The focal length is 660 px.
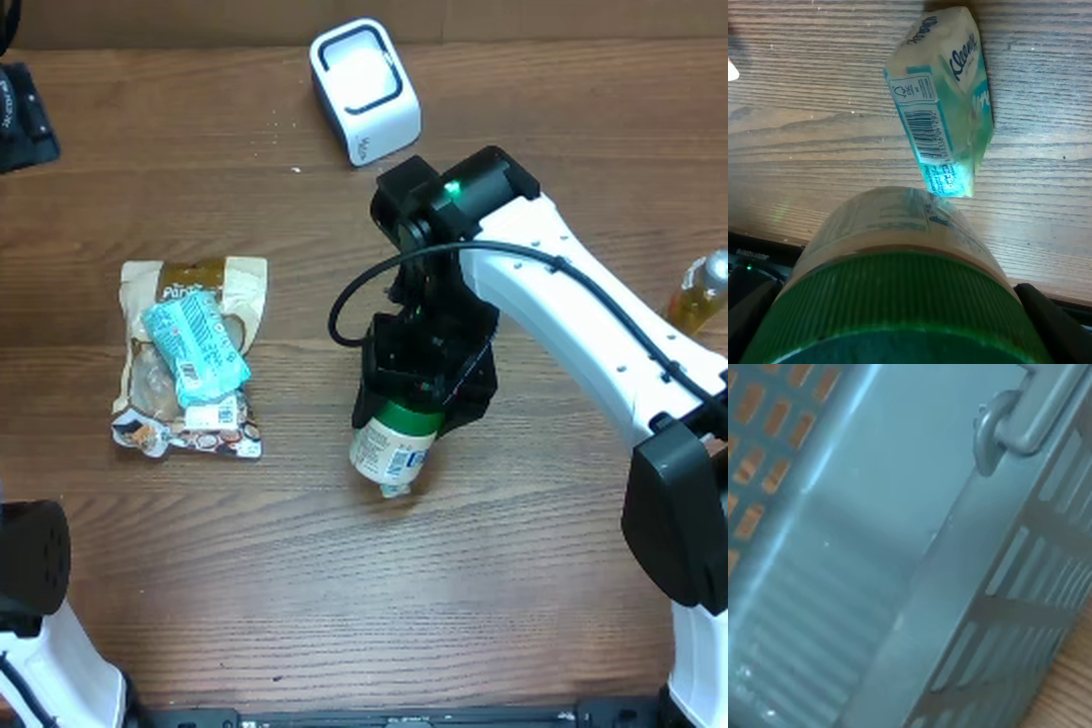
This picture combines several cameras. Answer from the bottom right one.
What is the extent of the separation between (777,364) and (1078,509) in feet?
0.85

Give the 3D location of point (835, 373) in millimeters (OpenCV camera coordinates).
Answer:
(-49, -121, 476)

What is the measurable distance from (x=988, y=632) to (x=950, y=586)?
7.6 cm

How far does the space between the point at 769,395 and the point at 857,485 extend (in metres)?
0.08

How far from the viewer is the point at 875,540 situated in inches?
18.38

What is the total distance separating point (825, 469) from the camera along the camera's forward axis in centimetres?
49.5

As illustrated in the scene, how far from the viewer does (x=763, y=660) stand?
0.49 m

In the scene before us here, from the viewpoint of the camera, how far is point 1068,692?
0.40 metres

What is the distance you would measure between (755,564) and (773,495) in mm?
51

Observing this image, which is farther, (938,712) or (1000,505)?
(938,712)

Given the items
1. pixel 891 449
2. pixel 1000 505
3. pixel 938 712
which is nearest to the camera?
pixel 1000 505

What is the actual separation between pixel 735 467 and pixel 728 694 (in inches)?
6.33

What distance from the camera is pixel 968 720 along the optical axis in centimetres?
26.5

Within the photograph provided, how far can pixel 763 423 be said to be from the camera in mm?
455

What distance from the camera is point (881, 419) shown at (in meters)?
0.48

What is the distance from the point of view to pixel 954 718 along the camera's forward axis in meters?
0.24

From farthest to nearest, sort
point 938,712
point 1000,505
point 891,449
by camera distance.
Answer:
1. point 891,449
2. point 938,712
3. point 1000,505

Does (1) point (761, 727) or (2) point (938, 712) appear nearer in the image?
(2) point (938, 712)

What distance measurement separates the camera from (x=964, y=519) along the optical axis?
0.15 meters

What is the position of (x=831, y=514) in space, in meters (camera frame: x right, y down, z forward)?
(-0.053, -0.023, 0.487)

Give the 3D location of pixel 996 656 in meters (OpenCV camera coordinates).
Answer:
(0.034, 0.042, 0.250)

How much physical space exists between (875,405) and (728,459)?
0.348ft
